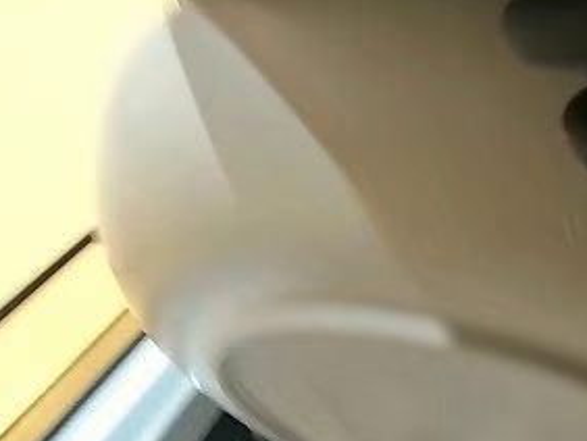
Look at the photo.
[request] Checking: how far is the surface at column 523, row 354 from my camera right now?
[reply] About 99 millimeters
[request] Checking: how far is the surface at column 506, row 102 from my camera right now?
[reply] About 86 millimeters
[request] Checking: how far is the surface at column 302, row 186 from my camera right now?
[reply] About 101 millimeters
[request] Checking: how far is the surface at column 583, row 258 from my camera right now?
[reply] About 88 millimeters
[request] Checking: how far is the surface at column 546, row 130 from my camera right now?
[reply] About 84 millimeters
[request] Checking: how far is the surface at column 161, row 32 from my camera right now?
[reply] About 105 millimeters
